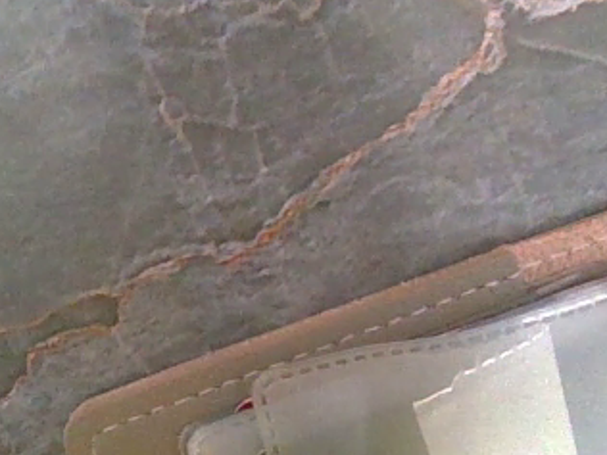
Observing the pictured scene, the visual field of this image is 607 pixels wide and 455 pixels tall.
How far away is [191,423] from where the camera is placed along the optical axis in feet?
0.30

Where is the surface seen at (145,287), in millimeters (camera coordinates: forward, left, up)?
(88, 19, -7)

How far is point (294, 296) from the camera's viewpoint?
90mm

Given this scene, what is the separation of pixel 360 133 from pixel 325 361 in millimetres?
28

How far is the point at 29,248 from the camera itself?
0.09 meters

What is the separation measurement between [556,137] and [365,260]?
26 millimetres

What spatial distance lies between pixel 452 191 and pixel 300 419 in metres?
0.03

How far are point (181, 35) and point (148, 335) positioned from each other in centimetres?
3.5

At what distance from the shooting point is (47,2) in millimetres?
78

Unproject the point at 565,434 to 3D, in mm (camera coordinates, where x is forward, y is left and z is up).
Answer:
(96, -34, -27)

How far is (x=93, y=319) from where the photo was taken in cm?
8.8

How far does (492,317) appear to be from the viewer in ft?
0.31

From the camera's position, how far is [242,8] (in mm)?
81

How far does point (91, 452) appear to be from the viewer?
9.3 centimetres

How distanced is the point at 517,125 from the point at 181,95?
0.126ft

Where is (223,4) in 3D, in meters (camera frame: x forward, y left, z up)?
(0.080, 0.008, 0.023)

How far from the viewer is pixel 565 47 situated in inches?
3.39

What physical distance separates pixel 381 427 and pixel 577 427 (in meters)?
0.03
